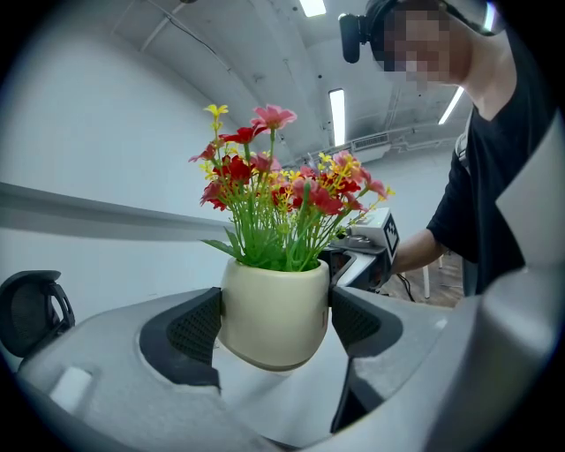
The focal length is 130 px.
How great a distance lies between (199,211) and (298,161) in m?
2.671

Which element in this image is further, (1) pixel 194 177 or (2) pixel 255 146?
(2) pixel 255 146

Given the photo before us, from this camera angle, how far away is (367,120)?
2264 mm

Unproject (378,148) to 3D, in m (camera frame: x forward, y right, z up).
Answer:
(2.465, 2.353, 1.771)

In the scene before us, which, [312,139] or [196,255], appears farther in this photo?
[312,139]

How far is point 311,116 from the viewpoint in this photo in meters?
2.065

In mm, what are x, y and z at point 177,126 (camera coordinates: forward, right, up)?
(838, -877, 847)

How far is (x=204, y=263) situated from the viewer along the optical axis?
3.350ft

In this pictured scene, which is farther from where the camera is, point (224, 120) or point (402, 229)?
point (402, 229)

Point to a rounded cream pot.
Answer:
(273, 308)

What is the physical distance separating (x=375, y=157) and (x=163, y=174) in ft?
13.661

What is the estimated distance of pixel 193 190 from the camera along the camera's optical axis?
0.936 meters

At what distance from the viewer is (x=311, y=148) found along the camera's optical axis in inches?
117.70

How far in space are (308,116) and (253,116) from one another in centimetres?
106.7

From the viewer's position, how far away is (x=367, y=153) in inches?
103.66

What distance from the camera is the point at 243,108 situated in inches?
59.93

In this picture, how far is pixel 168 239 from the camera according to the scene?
0.795 metres

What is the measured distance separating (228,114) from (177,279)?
2151 millimetres
